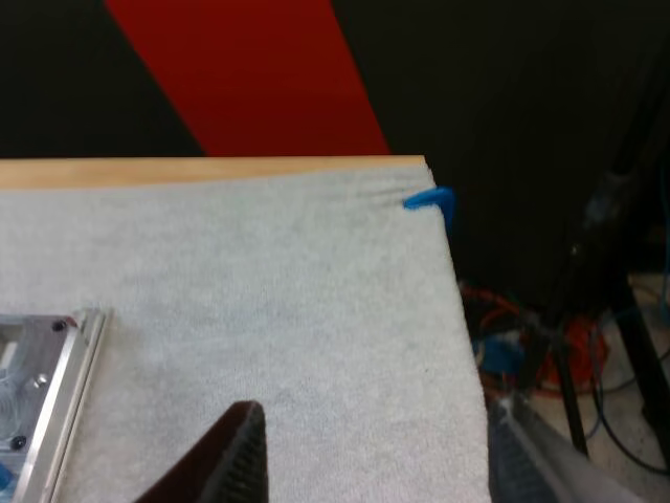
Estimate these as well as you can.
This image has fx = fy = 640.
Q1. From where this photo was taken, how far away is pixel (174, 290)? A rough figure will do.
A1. 59 centimetres

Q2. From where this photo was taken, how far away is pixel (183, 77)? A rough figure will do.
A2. 97 centimetres

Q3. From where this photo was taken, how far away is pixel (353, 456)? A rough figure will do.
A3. 49 centimetres

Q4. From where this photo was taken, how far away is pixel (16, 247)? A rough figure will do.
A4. 61 centimetres

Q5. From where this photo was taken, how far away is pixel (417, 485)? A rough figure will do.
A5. 48 centimetres

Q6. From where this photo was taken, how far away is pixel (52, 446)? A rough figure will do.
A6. 45 centimetres

